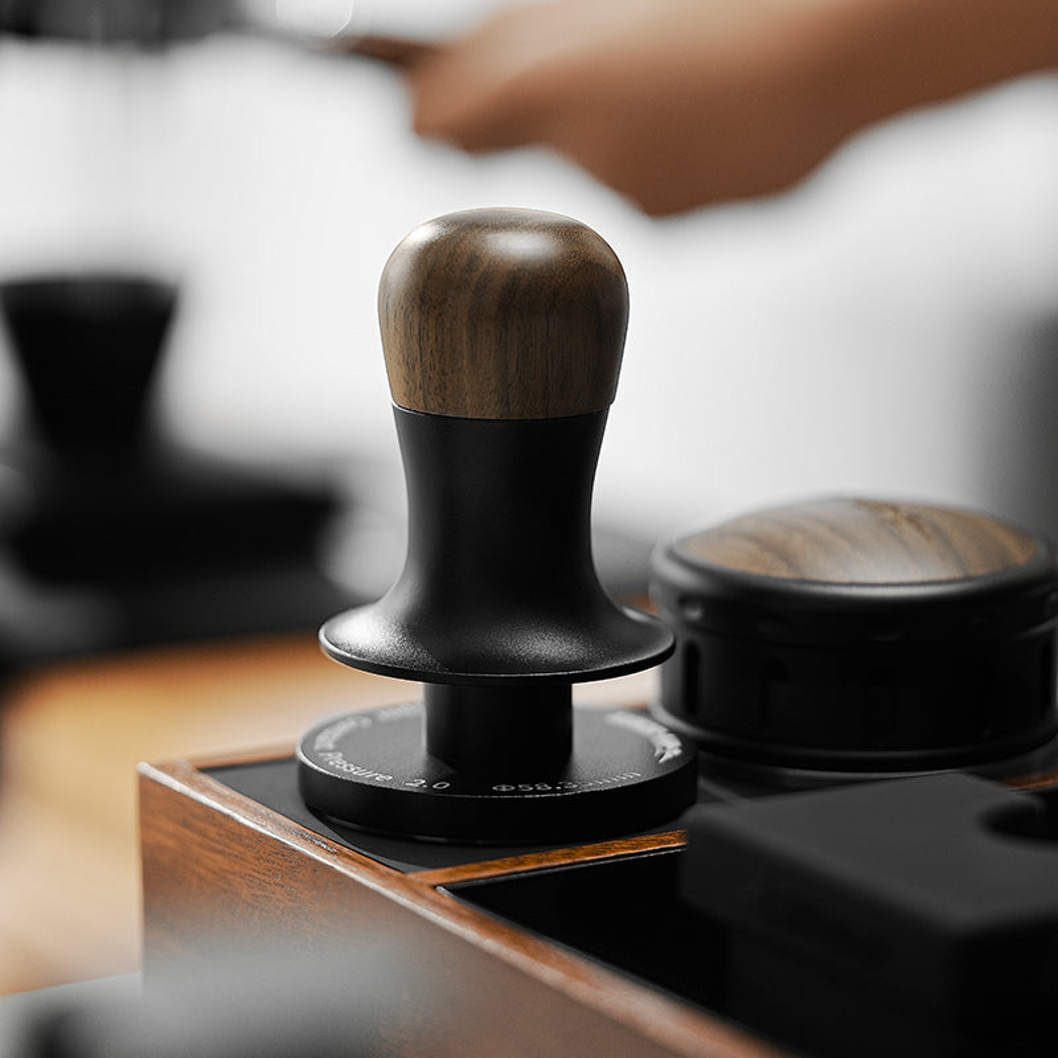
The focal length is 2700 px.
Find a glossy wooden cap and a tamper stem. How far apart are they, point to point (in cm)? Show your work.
Glossy wooden cap: pixel (864, 542), depth ≈ 42.8 cm
Tamper stem: pixel (499, 728), depth ≈ 39.8 cm
Gap across the image ≈ 6.4 cm
Depth gap = 42.8 − 39.8 = 3.0 cm
Straight-line distance = √(gap across the image² + depth gap²) = √(6.4² + 3.0²) = 7.1 cm
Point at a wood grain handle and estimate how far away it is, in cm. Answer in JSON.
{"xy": [503, 318], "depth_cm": 37.4}
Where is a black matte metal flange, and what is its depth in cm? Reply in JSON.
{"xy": [504, 792], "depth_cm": 39.2}
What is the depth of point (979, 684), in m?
0.423
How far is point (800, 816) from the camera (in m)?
0.338
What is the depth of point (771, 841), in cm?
33.0
